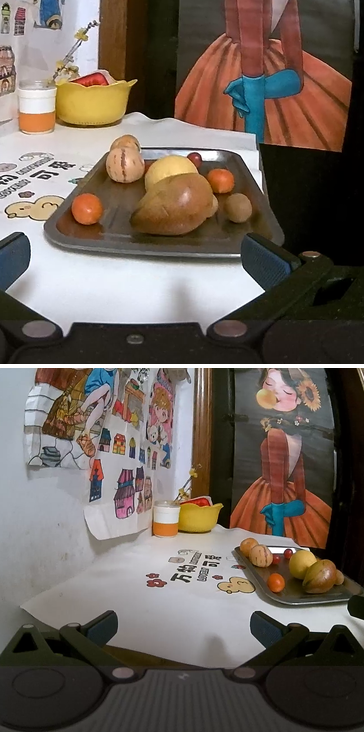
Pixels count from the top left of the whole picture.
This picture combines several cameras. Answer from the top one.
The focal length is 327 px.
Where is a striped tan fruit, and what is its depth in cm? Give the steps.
Position in the image: (124, 164)
Edges: (106, 164), (144, 164)
Apparent size = 144 − 106 = 38 px
Actual size ≈ 4.9 cm
Distance from the camera = focal length × actual size ÷ apparent size = 327 × 4.9 ÷ 38 = 42.2 cm
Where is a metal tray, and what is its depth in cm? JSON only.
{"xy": [256, 190], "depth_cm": 34.7}
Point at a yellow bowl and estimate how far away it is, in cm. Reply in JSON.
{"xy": [95, 105], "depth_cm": 70.3}
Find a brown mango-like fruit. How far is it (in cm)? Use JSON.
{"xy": [173, 207], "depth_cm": 26.8}
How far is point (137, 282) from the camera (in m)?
0.223
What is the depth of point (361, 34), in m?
0.841
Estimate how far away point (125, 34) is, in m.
0.843
